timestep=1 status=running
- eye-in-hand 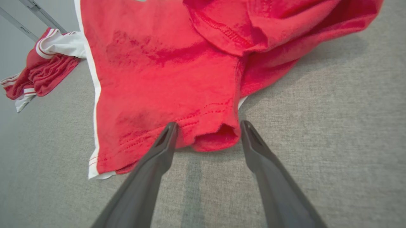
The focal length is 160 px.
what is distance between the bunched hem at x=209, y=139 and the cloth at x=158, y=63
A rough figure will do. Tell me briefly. About 9cm.
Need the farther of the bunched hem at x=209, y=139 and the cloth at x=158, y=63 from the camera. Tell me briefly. The cloth sits farther back.
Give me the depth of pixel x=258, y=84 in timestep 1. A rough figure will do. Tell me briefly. Around 12cm.
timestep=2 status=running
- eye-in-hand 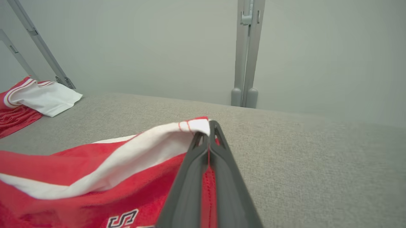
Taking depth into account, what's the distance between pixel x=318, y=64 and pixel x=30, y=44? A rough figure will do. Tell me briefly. I get 120cm.
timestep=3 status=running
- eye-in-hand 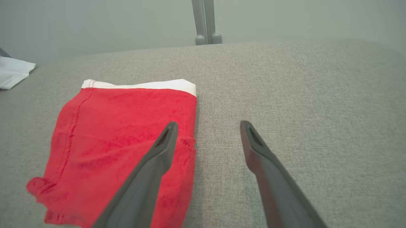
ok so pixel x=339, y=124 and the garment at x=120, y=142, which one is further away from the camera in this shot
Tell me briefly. It's pixel x=339, y=124.
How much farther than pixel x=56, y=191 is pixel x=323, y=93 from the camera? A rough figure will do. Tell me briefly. Something like 7cm.
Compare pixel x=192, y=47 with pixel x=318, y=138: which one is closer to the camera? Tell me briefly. Pixel x=318, y=138 is nearer the lens.
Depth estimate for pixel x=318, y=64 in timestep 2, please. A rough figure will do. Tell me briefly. It's roughly 46cm from the lens.
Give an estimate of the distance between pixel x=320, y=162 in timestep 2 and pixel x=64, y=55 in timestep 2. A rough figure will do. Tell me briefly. Estimated: 105cm.
